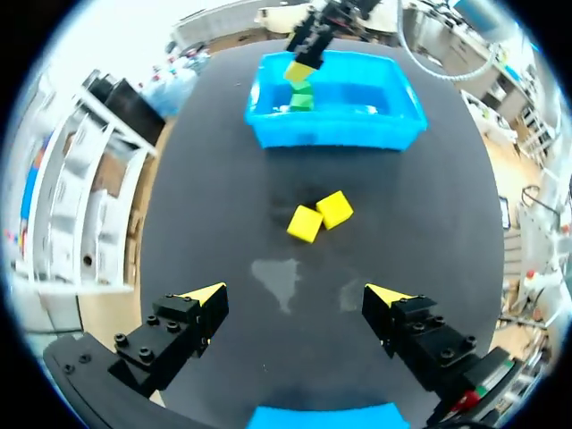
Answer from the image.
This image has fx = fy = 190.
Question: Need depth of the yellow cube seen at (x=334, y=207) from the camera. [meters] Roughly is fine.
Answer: 0.20 meters

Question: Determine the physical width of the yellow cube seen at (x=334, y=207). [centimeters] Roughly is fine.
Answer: 3 centimeters

